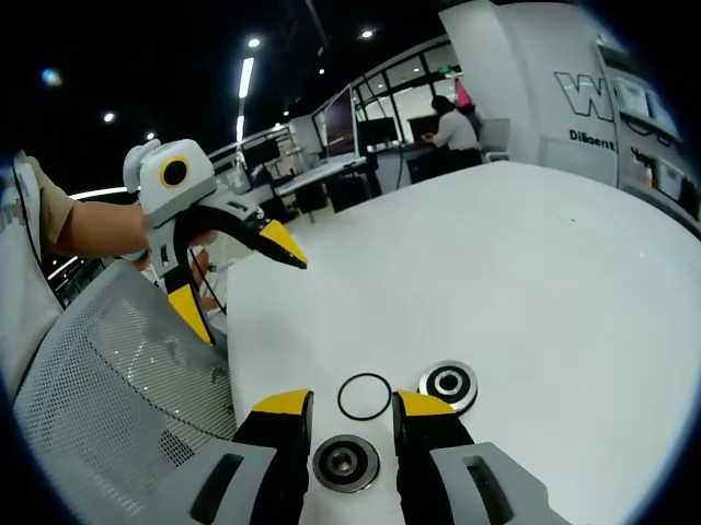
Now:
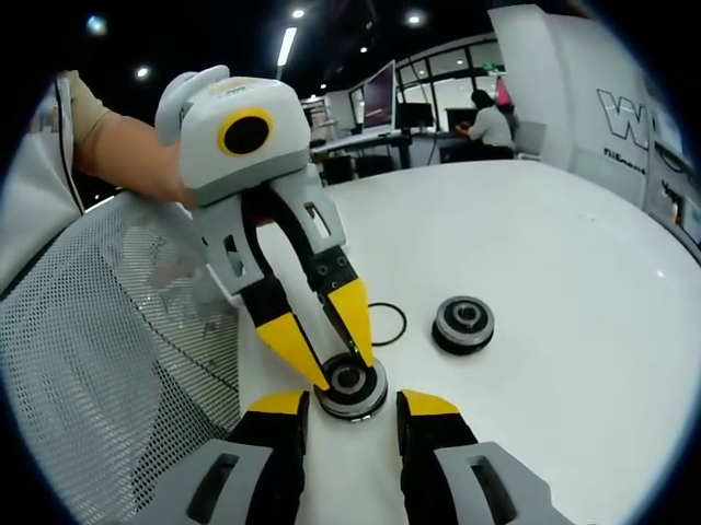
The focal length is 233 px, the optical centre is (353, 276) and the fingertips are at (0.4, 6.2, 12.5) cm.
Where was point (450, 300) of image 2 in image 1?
[431, 369]
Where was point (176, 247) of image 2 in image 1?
[158, 320]
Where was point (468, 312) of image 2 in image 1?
[449, 381]
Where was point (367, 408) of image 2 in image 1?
[361, 485]
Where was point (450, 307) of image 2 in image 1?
[432, 378]
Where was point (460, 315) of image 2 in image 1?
[442, 386]
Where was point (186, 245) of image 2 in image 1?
[166, 320]
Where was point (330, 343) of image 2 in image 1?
[321, 424]
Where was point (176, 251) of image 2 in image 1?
[158, 322]
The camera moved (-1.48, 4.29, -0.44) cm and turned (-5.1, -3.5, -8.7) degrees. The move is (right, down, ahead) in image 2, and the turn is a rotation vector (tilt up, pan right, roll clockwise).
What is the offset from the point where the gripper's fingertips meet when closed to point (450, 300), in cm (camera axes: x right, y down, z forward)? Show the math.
Match in image 1: (431, 369)
Lens distortion: too large to triangulate
Depth by eye ≈ 15.8 cm
Right of the camera ≈ 7.0 cm
Down from the camera ≈ 1.7 cm
Offset = (right, down, depth) - fingertips = (7.0, 1.7, 15.8) - (0.4, 6.2, 12.5) = (6.6, -4.5, 3.3) cm
Between the fingers? no
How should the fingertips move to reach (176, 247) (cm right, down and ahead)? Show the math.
Match in image 1: (158, 320)
Lens distortion: too large to triangulate
Depth by eye ≈ 20.2 cm
Right of the camera ≈ -19.6 cm
Down from the camera ≈ -3.2 cm
Offset = (right, down, depth) - fingertips = (-19.6, -3.2, 20.2) - (0.4, 6.2, 12.5) = (-20.0, -9.4, 7.7) cm
Between the fingers? no
